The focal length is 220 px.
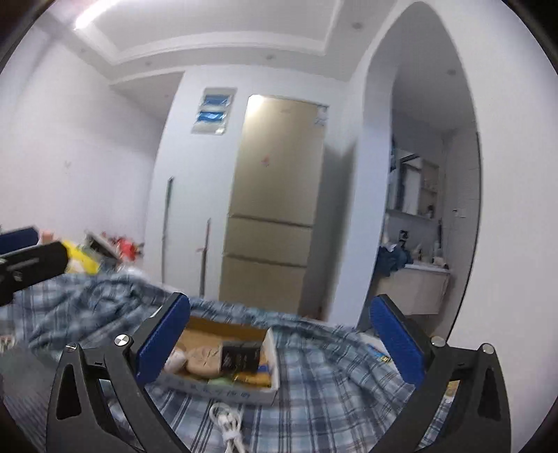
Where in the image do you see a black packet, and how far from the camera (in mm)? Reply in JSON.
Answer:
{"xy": [241, 355], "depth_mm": 277}

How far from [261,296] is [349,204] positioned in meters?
0.86

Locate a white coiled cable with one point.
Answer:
[227,423]

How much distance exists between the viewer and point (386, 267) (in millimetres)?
1348

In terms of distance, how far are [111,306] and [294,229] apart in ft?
3.48

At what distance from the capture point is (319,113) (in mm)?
1219

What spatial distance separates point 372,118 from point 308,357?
1.54m

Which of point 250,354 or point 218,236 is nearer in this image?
point 250,354

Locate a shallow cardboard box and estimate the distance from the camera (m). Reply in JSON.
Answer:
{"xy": [269, 385], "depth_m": 0.265}

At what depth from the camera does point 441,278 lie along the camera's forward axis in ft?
4.48

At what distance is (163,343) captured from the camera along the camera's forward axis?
0.07 meters

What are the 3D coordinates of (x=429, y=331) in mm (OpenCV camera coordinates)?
(1528, 1002, 1593)

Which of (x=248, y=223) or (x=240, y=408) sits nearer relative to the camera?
(x=240, y=408)

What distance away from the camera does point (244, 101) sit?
1685 millimetres

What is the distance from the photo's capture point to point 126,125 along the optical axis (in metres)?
2.32

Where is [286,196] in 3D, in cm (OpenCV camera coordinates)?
(5.0, -21.5, 126.6)

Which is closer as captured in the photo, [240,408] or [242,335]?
[240,408]

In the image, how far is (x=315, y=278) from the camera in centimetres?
176.9

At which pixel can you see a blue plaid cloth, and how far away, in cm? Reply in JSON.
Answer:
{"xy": [324, 387], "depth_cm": 29.5}

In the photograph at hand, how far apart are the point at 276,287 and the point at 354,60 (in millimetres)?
1960

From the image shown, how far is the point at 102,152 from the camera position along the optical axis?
6.656 feet
